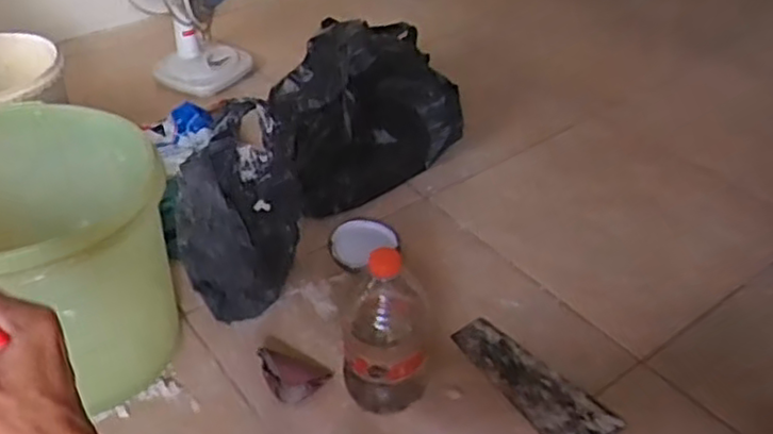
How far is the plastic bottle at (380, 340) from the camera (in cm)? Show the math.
Endpoints: (385, 247), (384, 413)
True size ~ 17.7 cm
Size in the image = sqrt((385 - 384)**2 + (413 - 247)**2) = 166 px
Focal length ~ 730 px
Depth = focal length * true size / size in the image = 730 * 17.7 / 166 = 77.8 cm
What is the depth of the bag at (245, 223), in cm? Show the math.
Endpoints: (231, 101), (243, 320)
True size ~ 28.3 cm
Size in the image = sqrt((243 - 231)**2 + (320 - 101)**2) = 219 px
Depth = focal length * true size / size in the image = 730 * 28.3 / 219 = 94.3 cm
